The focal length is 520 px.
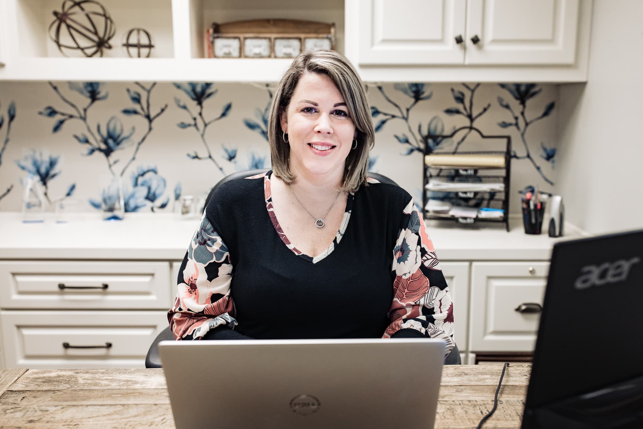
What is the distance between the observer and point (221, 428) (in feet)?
2.28

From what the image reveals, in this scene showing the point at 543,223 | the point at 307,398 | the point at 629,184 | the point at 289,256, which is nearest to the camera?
the point at 307,398

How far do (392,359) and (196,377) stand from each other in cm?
25

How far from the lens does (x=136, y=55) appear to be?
7.36 ft

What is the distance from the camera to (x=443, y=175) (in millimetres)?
2365

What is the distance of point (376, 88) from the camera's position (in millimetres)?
2365

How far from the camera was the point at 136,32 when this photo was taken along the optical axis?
7.38 ft

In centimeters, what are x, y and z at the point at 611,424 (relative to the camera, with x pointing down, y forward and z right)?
(23, 57, 32)

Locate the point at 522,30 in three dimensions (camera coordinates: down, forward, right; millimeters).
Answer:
(-693, 1938, 758)

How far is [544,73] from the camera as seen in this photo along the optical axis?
6.55 ft

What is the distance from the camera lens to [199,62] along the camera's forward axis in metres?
1.99

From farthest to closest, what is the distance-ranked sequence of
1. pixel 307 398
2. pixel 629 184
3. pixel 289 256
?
1. pixel 629 184
2. pixel 289 256
3. pixel 307 398

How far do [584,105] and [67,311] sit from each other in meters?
2.16

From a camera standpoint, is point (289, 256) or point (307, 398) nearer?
point (307, 398)

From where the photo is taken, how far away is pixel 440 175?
237 centimetres

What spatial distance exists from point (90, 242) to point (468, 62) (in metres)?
1.59

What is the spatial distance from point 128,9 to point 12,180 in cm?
96

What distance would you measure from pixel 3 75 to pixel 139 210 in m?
0.78

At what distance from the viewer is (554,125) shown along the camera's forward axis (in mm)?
2381

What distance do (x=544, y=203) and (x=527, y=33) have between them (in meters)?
0.66

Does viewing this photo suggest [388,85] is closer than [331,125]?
No

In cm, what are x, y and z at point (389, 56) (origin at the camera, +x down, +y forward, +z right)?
(-60, 196, 26)

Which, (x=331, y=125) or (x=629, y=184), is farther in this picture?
(x=629, y=184)
